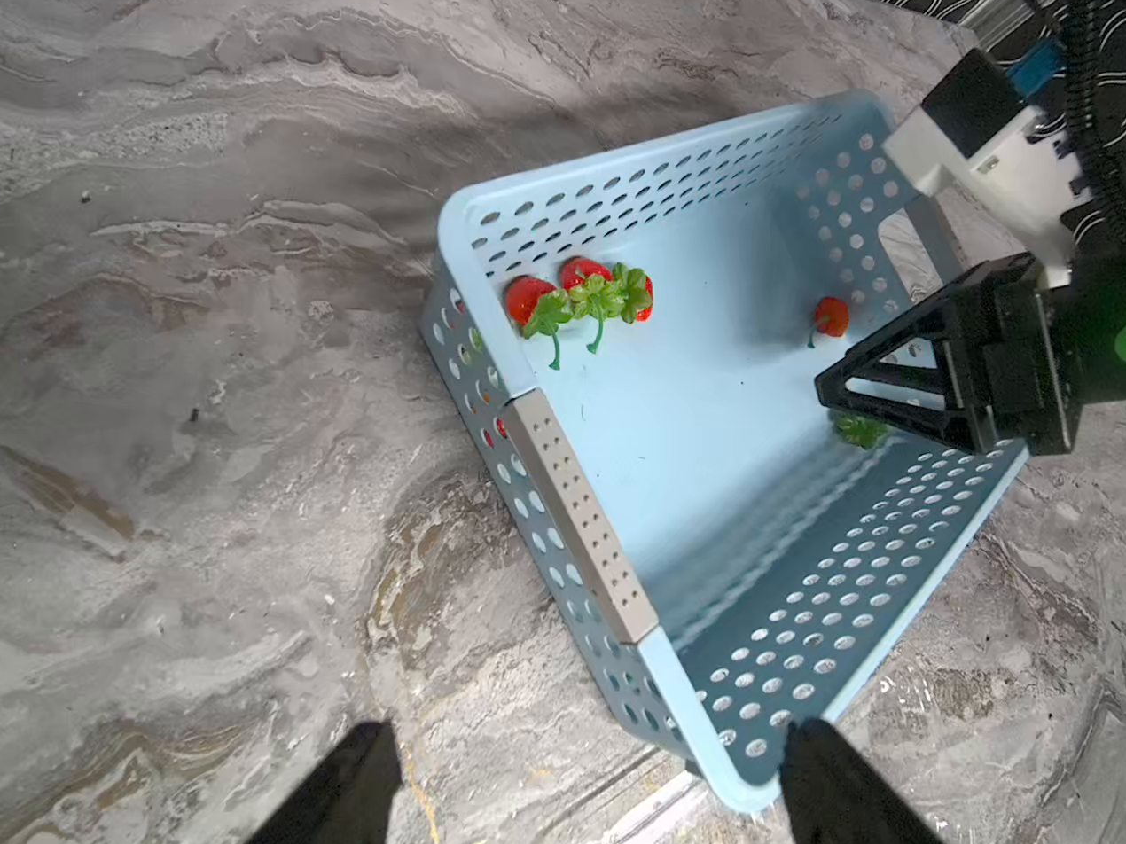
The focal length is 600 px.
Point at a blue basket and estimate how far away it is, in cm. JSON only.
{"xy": [743, 550], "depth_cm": 31.8}
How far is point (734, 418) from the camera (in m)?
0.34
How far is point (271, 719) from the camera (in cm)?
20.3
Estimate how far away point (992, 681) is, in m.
0.39
